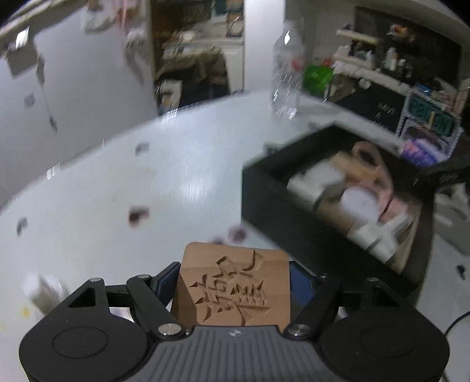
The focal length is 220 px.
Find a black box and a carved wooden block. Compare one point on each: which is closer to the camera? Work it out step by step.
Black box: pixel (293, 231), depth ≈ 18.0 cm
Carved wooden block: pixel (235, 289), depth ≈ 11.6 cm
Compare the depths: 11.6 < 18.0
Closer to the camera: carved wooden block
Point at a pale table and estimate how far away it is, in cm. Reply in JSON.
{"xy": [118, 191], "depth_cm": 27.4}
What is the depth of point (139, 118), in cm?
104.1
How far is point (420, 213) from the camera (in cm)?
20.8
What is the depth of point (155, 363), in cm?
4.5
